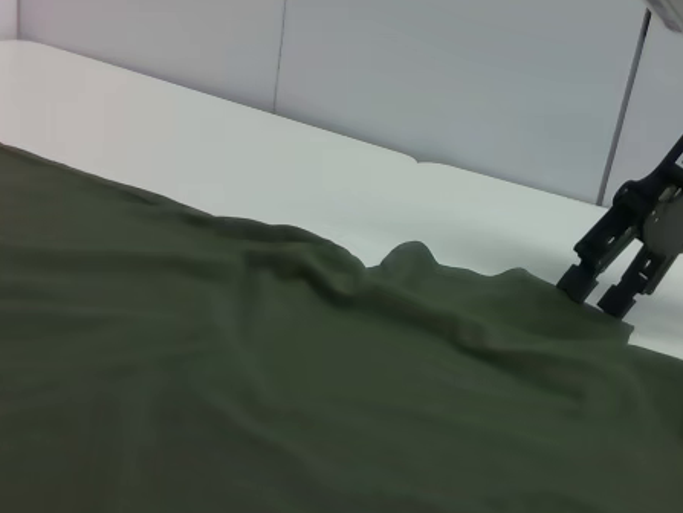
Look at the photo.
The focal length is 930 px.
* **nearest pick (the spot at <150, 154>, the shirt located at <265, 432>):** the shirt located at <265, 432>
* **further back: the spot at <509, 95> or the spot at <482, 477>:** the spot at <509, 95>
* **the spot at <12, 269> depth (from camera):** 554 mm
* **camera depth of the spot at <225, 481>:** 391 mm
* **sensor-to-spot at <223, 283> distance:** 576 mm
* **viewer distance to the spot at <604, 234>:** 592 mm
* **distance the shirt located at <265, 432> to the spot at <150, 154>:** 436 mm
